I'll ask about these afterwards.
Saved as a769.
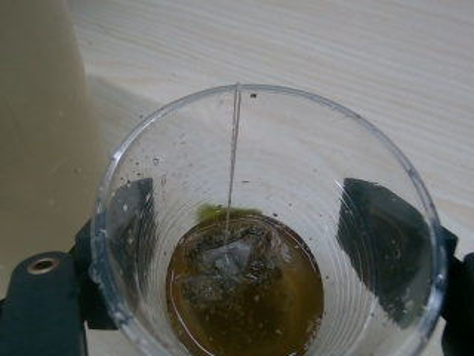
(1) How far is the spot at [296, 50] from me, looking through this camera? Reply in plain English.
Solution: It's about 27.7 cm away.
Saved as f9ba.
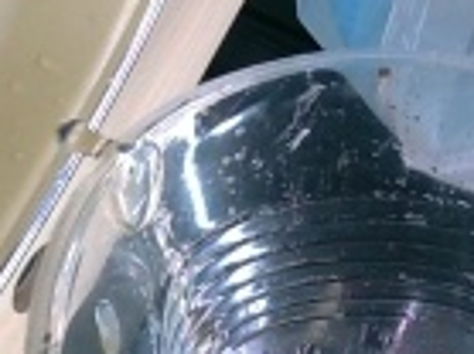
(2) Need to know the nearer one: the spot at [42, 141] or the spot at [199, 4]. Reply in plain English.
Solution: That's the spot at [42, 141].
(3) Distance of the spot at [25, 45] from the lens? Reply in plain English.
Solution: I'd estimate 13.8 cm.
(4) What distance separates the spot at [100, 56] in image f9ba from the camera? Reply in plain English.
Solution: About 14.1 cm.
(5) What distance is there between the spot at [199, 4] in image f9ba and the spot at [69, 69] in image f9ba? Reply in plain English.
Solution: Around 40.8 cm.
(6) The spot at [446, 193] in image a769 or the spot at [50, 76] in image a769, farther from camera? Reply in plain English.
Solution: Farther: the spot at [446, 193] in image a769
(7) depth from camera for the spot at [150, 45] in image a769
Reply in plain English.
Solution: Close to 26.8 cm.
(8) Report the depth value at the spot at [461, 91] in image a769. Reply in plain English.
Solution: About 26.0 cm.
